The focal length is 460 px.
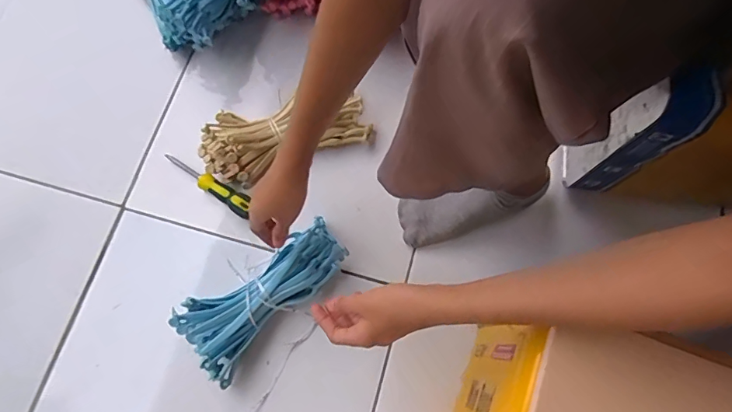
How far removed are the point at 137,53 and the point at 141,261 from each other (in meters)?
0.56

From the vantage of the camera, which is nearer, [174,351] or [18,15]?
[174,351]

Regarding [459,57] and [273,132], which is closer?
[459,57]

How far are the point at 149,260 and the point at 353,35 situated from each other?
0.43 metres

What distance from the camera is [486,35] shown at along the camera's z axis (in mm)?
266

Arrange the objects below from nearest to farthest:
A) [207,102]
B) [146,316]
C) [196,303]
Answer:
1. [196,303]
2. [146,316]
3. [207,102]

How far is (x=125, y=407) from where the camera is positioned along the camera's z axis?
1.913ft

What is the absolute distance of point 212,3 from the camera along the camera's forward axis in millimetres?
606

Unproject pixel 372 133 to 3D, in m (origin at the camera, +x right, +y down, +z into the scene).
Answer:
(0.009, -0.103, 0.653)

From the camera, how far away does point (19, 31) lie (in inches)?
31.29

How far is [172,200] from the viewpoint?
632 mm

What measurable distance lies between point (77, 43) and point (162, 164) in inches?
16.95

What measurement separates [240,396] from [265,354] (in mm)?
56

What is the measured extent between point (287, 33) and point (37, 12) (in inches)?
18.00

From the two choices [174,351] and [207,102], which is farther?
[207,102]

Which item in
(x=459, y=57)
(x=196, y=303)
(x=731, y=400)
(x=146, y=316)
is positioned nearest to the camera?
(x=459, y=57)

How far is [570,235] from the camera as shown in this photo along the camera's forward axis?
64.1 centimetres

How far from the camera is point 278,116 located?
24.58 inches

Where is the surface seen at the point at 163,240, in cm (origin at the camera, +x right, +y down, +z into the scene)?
(-27.0, 4.6, 61.4)

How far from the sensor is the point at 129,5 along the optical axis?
2.982 feet

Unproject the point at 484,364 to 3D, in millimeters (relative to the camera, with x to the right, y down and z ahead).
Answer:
(124, 167, 483)

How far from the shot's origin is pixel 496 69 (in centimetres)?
28.0

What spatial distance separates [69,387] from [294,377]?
10.73 inches
